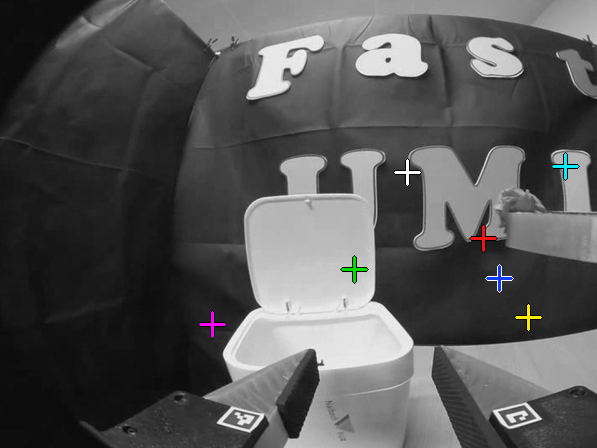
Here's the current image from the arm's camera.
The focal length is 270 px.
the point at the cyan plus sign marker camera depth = 410 mm
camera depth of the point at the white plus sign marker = 620 mm
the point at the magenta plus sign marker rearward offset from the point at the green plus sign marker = 455 mm
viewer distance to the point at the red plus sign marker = 546 mm
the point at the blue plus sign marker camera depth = 528 mm
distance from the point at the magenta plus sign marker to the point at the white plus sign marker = 833 mm
